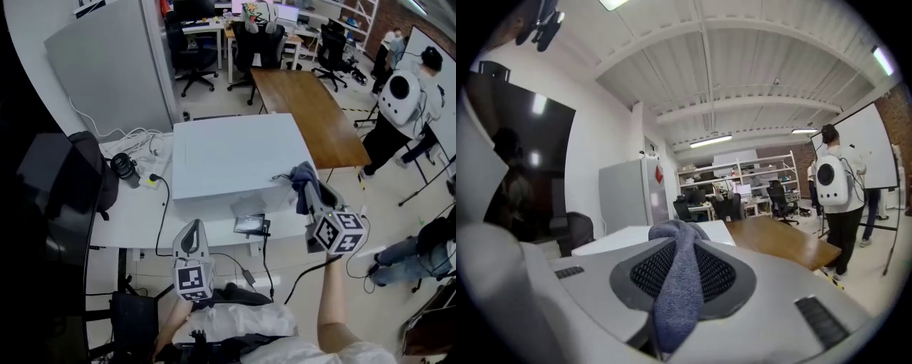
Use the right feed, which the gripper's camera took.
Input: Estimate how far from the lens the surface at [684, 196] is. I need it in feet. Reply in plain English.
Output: Along the camera's viewing axis, the surface at [684, 196] is 8.9 feet out.
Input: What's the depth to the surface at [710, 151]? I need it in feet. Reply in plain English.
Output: From the viewpoint of this photo, the surface at [710, 151] is 11.9 feet away.
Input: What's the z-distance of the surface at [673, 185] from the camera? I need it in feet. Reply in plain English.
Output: From the lens, the surface at [673, 185] is about 10.1 feet away.
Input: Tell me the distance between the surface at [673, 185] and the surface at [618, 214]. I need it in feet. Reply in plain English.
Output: The actual distance between the surface at [673, 185] and the surface at [618, 214] is close to 7.4 feet.
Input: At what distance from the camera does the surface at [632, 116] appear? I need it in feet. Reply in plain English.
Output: From where the picture was taken, the surface at [632, 116] is about 5.3 feet away.
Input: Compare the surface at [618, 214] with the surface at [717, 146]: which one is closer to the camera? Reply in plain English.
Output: Of the surface at [618, 214] and the surface at [717, 146], nearest the camera position is the surface at [618, 214].
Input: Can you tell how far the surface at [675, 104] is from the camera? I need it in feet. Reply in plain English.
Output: The camera sees the surface at [675, 104] at a depth of 6.2 feet.
